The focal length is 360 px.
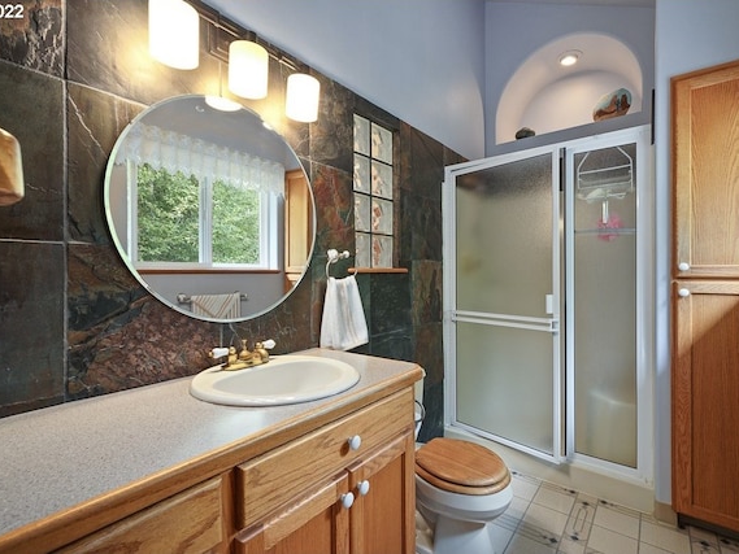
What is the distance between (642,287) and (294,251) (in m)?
1.60

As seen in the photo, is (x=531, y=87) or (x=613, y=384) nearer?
(x=613, y=384)

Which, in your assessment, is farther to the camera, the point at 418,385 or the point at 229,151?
the point at 418,385

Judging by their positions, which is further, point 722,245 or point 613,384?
point 613,384

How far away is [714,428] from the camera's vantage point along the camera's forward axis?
1.45 meters

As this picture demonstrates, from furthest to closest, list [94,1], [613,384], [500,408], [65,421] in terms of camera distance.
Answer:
[500,408], [613,384], [94,1], [65,421]

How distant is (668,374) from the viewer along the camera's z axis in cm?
156

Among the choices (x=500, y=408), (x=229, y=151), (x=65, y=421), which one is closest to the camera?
(x=65, y=421)

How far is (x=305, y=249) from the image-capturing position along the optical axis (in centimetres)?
145

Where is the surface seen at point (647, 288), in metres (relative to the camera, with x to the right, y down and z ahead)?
(1.30, 0.05, 1.65)

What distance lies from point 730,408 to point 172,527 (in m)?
1.98

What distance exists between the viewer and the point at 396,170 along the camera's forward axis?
1934 mm

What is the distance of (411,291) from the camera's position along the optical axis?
2.03 metres

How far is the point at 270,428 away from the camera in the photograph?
2.34 ft

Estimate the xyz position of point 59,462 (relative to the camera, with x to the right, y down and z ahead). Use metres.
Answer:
(-0.50, 0.30, 0.59)

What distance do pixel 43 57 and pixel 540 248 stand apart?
2025 millimetres

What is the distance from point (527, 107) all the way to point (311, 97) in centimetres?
241

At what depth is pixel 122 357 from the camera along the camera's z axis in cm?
97

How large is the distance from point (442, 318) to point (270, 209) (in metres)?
1.38

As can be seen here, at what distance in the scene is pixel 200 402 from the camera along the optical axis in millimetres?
870

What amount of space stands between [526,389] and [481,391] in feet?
0.96

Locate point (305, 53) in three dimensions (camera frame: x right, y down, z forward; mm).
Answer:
(-254, -900, 1464)

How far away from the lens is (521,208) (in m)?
2.01
